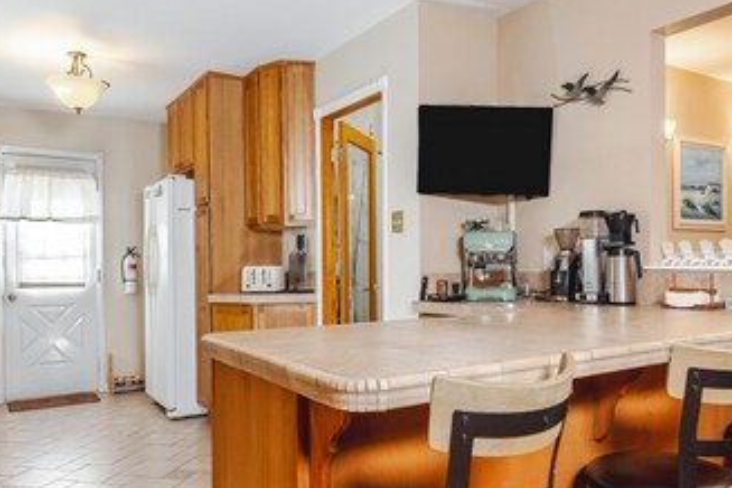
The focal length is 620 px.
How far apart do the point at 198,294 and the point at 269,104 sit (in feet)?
5.28

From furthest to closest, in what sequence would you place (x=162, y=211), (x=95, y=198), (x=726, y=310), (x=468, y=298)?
1. (x=95, y=198)
2. (x=162, y=211)
3. (x=468, y=298)
4. (x=726, y=310)

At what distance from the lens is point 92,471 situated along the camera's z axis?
359cm

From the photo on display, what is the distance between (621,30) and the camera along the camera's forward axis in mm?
3018

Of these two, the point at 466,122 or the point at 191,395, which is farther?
the point at 191,395

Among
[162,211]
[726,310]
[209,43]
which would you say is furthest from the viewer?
[162,211]

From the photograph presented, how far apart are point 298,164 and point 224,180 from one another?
0.69m

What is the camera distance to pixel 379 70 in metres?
3.78

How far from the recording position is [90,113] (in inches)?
236

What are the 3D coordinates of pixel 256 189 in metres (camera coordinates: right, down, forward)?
(-0.86, -0.42, 4.83)

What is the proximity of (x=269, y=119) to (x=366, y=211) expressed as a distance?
3.31ft

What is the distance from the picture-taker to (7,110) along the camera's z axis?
18.6 ft

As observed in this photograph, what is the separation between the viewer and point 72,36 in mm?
3991

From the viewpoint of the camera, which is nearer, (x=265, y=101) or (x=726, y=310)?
(x=726, y=310)

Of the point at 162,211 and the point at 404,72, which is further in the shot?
the point at 162,211

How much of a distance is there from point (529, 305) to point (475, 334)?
1.27 meters

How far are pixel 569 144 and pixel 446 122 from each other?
648 millimetres

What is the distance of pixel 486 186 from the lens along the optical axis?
3.28 meters

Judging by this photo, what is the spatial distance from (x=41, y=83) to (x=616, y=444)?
4.91m

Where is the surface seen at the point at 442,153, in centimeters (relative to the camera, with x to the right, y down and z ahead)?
(40, -48, 331)

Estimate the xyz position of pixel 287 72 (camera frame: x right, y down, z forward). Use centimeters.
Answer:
(-58, -125, 458)

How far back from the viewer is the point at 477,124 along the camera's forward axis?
3.32 m

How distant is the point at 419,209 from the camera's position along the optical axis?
342 centimetres
